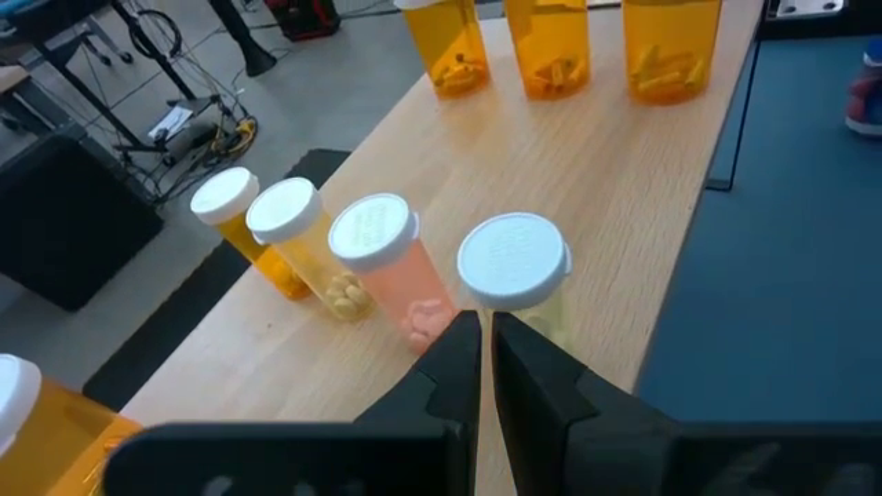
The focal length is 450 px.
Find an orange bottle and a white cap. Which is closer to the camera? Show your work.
Orange bottle: pixel (62, 433), depth ~ 14.2 cm
White cap: pixel (513, 256), depth ~ 10.7 cm
Comparison: 10.7 < 14.2
Closer to the camera: white cap
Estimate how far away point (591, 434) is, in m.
0.052
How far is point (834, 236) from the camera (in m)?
0.301
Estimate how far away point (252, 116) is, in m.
2.870
